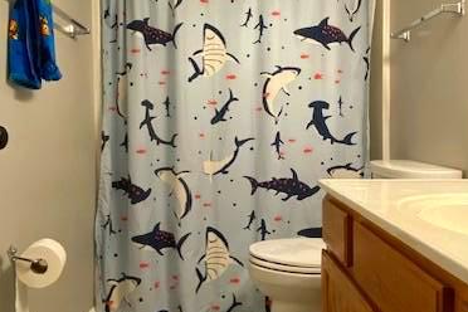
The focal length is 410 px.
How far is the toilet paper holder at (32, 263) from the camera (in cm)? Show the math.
Opposite edges: (7, 254), (47, 269)
Physical size: about 12.8 cm
Size in pixels = sqrt((47 - 7)^2 + (269 - 254)^2) = 43 px
Depth = focal length * physical size / size in pixels = 410 * 12.8 / 43 = 122.0 cm
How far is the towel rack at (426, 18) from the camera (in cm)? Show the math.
Opposite edges: (392, 38), (465, 3)
Physical size: about 30.7 cm
Size in pixels = sqrt((465 - 392)^2 + (38 - 3)^2) = 81 px
Depth = focal length * physical size / size in pixels = 410 * 30.7 / 81 = 155.4 cm
